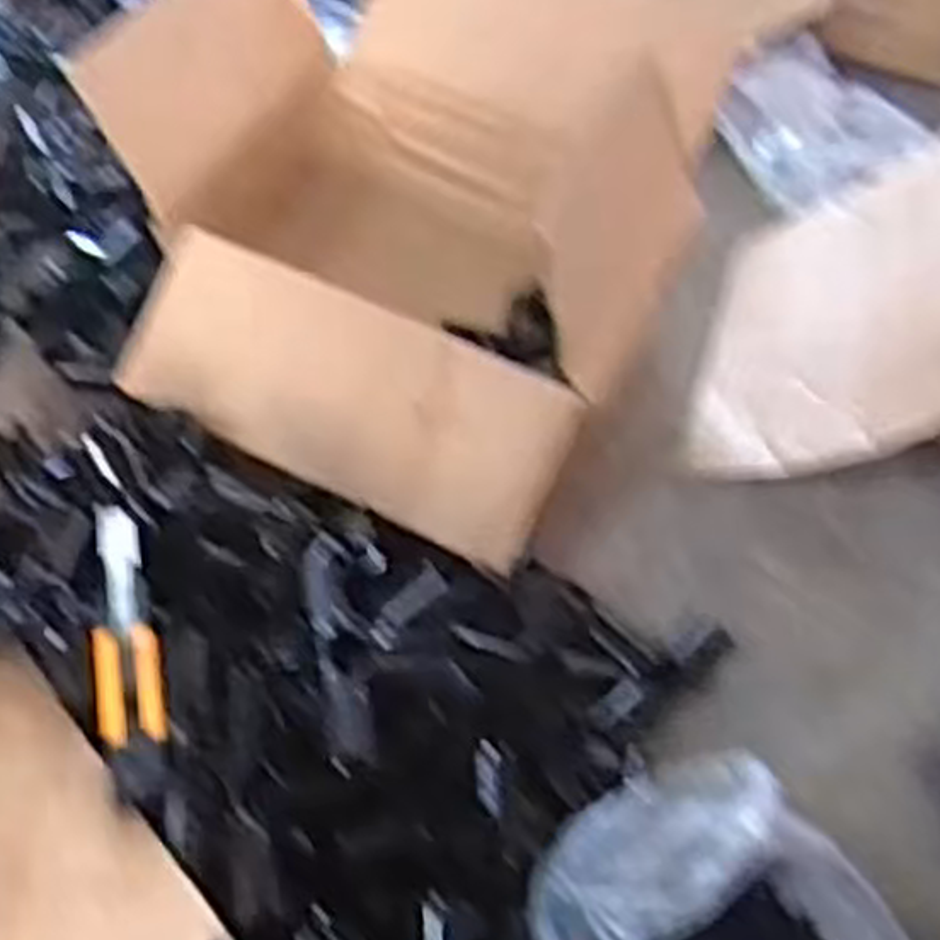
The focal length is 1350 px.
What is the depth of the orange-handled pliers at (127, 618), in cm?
78.4
